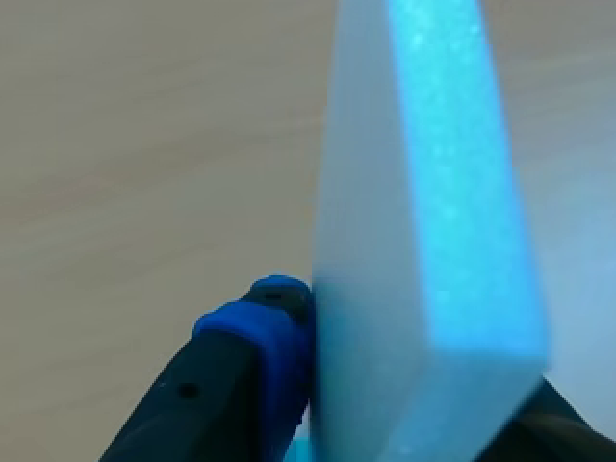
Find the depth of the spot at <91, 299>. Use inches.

Maybe 9.8in.

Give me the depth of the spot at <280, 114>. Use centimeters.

It's roughly 28.9cm from the lens.

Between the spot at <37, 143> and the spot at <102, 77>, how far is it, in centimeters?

Close to 3.9cm.

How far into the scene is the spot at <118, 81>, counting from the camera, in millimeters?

Close to 304mm.

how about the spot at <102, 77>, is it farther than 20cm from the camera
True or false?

True

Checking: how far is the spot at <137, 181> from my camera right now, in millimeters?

Close to 275mm.

